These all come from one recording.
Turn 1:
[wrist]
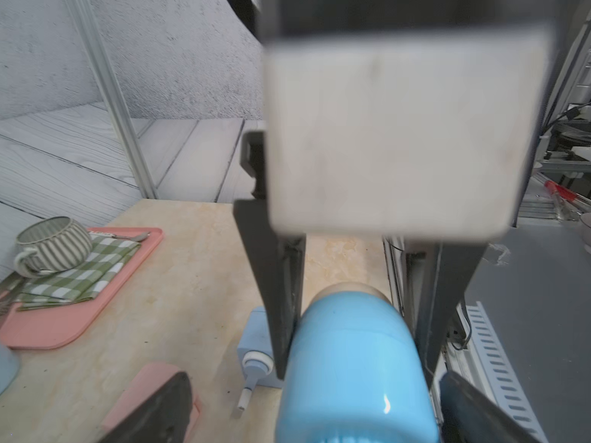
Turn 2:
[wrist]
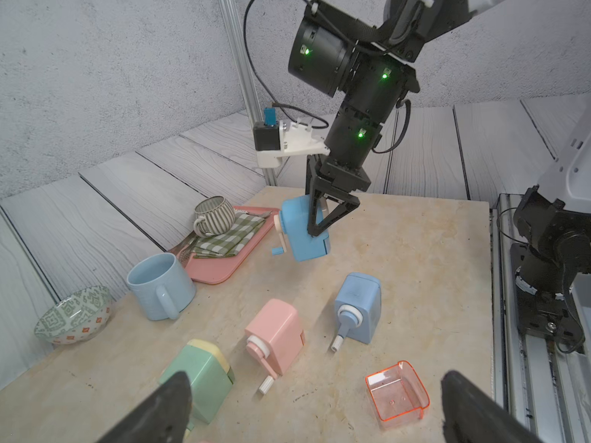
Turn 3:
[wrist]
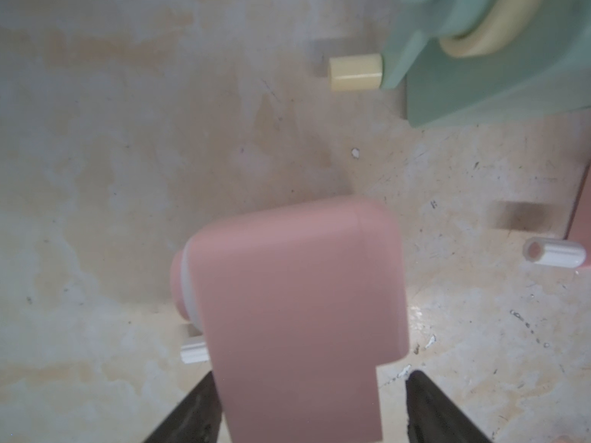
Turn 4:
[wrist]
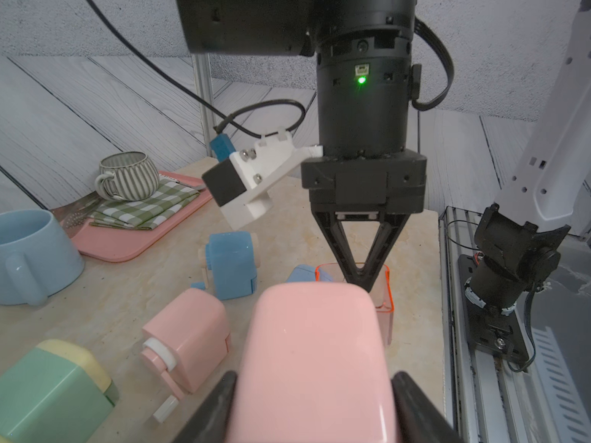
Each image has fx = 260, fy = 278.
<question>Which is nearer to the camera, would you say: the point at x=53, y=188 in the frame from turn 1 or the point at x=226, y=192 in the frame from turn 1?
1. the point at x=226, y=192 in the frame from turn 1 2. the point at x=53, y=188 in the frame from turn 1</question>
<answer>2.</answer>
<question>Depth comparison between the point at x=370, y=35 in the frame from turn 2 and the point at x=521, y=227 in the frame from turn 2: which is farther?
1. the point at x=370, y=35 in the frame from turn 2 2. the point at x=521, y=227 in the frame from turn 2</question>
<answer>2.</answer>
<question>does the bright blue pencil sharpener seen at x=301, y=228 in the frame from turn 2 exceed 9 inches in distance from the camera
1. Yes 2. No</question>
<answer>1.</answer>
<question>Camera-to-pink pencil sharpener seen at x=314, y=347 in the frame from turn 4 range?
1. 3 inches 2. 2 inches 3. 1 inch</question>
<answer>1.</answer>
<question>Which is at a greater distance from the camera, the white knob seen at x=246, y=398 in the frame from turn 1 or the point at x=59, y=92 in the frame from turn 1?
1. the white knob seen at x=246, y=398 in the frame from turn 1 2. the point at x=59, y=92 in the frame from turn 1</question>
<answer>2.</answer>
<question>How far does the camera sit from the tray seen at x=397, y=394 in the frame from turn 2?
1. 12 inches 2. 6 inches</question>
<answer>1.</answer>
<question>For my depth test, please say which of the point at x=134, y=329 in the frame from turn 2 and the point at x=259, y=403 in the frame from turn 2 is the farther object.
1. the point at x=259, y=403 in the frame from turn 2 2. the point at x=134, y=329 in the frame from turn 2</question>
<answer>2.</answer>
